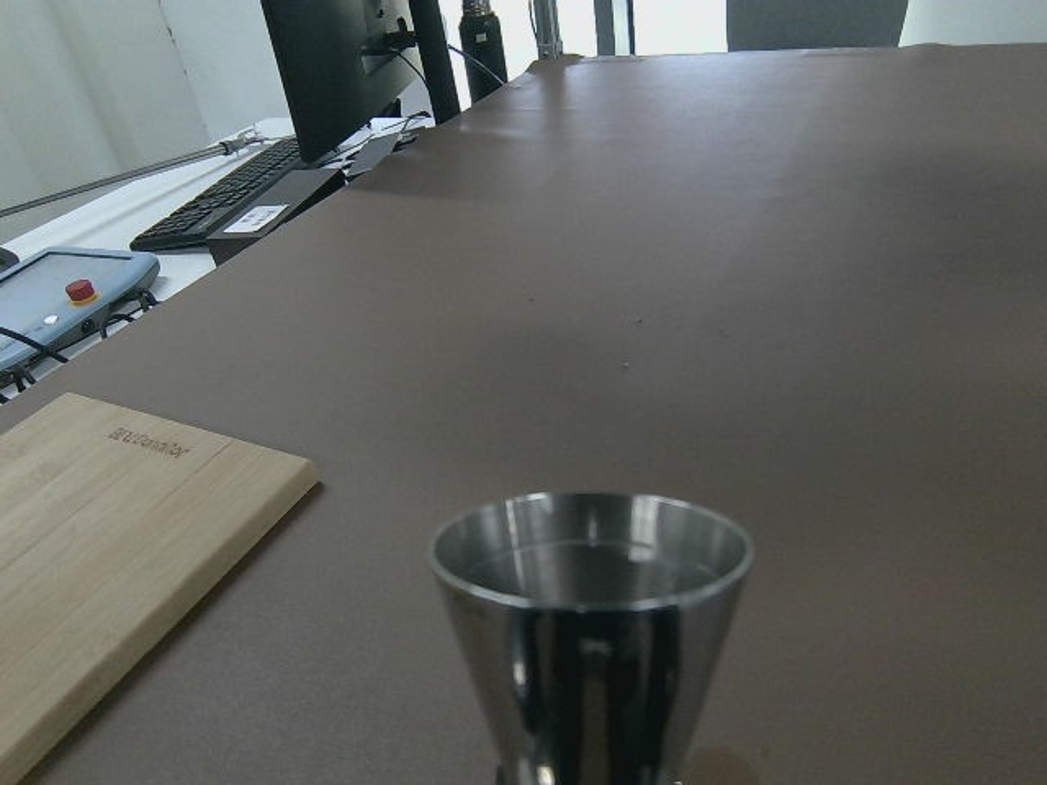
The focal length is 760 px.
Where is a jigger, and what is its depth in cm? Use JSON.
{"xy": [627, 563], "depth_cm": 15.9}
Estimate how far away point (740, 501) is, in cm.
39.9
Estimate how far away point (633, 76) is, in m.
1.133
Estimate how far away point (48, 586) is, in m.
0.393
